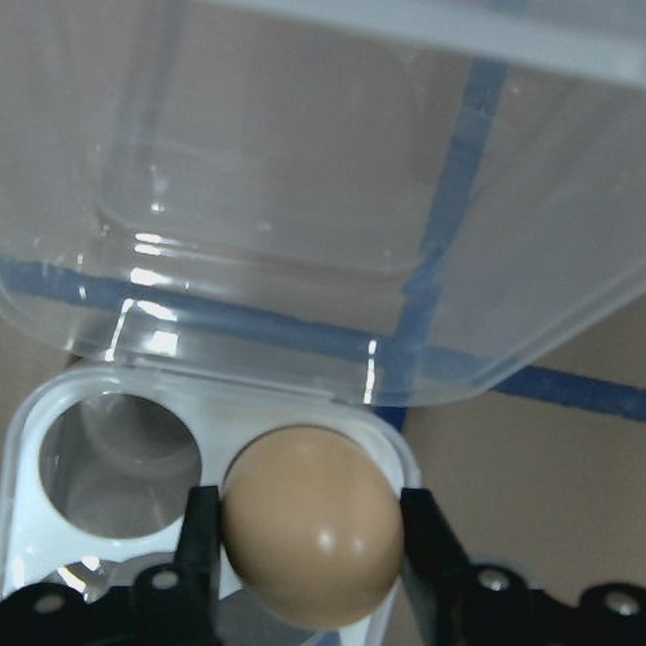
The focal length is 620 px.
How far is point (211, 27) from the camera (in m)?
0.211
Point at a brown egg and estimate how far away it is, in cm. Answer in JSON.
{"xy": [312, 524], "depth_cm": 12.7}
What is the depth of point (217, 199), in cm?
22.3
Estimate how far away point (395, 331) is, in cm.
23.5
